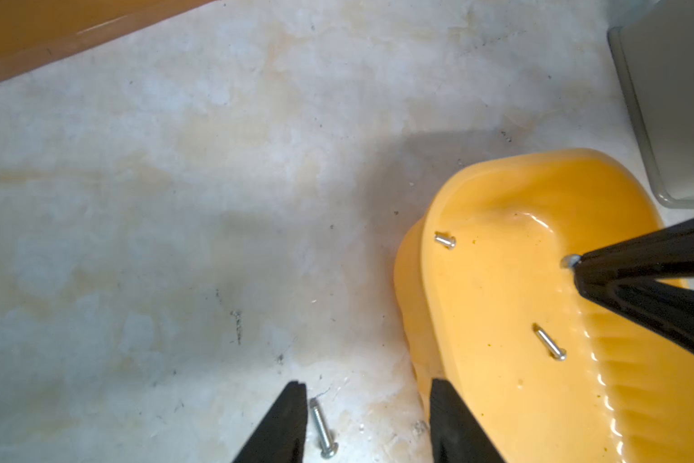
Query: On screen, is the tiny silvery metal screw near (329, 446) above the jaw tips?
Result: No.
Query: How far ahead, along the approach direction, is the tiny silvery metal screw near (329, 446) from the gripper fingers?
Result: About 2.8 centimetres, forward only.
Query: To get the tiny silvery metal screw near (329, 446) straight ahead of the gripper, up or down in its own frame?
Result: You'd move down.
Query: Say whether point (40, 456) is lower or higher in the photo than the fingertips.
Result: In the photo, point (40, 456) appears lower than the fingertips.
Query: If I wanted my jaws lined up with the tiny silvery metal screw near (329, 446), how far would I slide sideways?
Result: 2.5 centimetres to the left, roughly.
